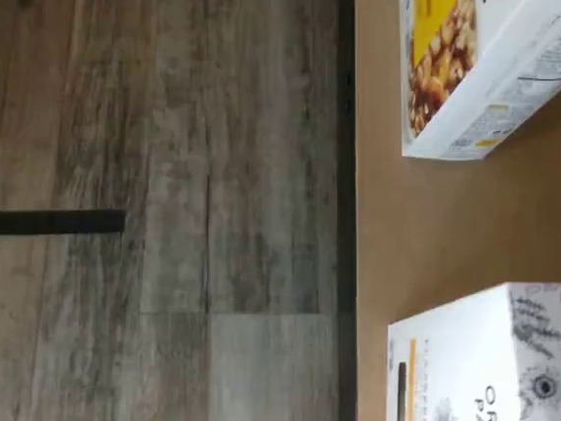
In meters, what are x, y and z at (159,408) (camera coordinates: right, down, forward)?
(-0.087, 0.143, 0.425)

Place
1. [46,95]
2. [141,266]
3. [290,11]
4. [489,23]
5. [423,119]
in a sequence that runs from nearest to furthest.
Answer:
1. [489,23]
2. [423,119]
3. [141,266]
4. [46,95]
5. [290,11]

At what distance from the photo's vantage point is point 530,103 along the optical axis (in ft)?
1.064

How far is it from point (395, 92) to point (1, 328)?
33.3 cm

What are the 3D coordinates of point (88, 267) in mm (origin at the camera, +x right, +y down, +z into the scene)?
(-146, 43, 450)

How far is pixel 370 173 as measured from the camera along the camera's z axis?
409mm

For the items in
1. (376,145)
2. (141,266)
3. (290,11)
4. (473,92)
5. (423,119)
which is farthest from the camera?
(290,11)

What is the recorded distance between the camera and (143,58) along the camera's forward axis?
501 millimetres

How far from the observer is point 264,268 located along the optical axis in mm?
459

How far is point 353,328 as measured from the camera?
0.449m

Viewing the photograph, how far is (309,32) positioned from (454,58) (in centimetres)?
22.8

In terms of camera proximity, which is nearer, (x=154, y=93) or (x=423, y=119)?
(x=423, y=119)

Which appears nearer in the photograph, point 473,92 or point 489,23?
point 489,23

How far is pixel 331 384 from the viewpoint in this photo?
0.438 m

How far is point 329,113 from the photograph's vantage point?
499 mm

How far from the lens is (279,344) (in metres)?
0.444

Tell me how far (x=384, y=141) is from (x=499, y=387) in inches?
9.33

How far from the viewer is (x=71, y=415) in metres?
0.420

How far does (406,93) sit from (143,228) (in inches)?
8.73

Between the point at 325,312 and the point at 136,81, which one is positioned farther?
the point at 136,81

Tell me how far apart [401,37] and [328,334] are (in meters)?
0.228

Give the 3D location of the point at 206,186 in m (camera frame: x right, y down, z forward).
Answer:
(-0.059, -0.020, 0.474)

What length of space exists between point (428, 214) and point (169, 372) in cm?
21.9
